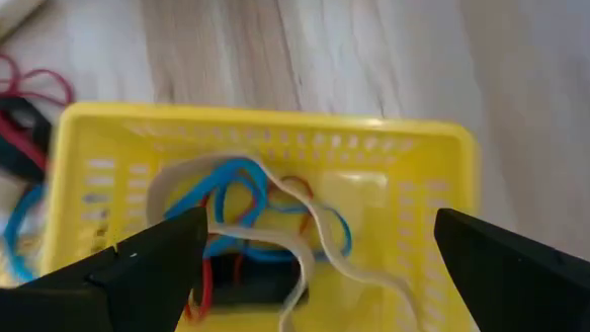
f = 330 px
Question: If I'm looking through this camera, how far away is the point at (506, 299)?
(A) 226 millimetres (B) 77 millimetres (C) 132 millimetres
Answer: (B) 77 millimetres

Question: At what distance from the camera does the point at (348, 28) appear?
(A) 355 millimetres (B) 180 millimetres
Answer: (B) 180 millimetres

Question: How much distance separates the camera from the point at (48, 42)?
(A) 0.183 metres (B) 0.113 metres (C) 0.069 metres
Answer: (A) 0.183 metres

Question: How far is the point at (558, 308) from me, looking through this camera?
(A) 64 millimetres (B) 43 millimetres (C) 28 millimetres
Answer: (A) 64 millimetres

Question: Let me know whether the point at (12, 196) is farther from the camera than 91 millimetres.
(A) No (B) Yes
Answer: (B) Yes

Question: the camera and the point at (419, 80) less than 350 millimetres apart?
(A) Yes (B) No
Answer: (A) Yes

